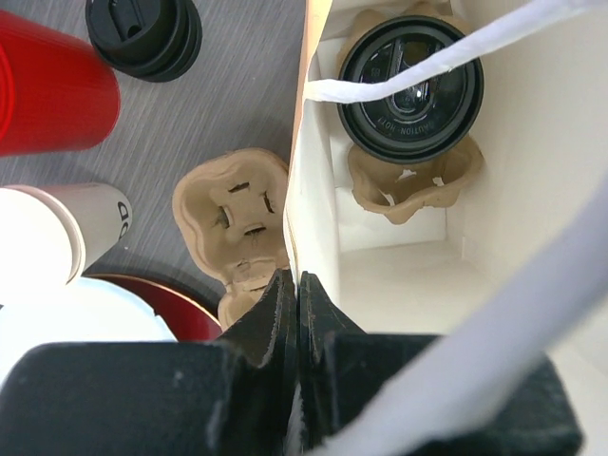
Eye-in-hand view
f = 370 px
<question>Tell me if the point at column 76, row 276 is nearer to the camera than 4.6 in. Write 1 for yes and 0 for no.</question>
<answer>0</answer>
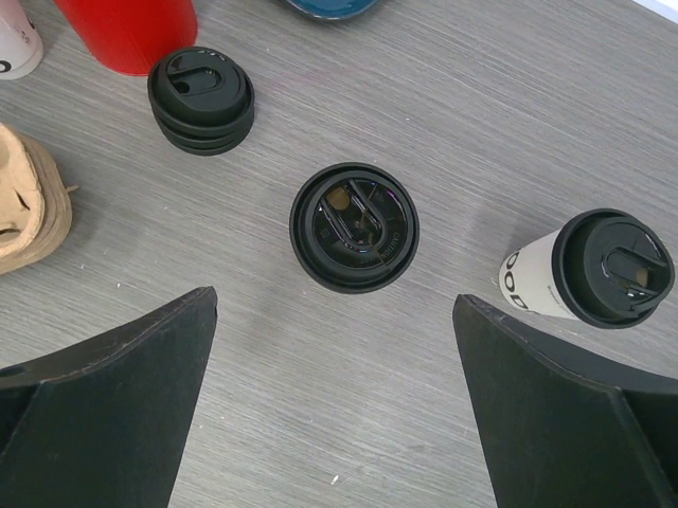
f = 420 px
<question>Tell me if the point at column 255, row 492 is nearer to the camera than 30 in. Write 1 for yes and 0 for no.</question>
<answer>1</answer>
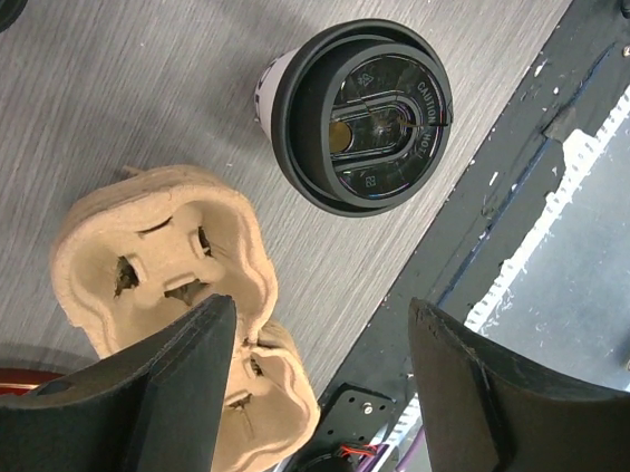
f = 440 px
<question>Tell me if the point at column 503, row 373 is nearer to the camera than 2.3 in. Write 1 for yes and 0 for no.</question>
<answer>0</answer>
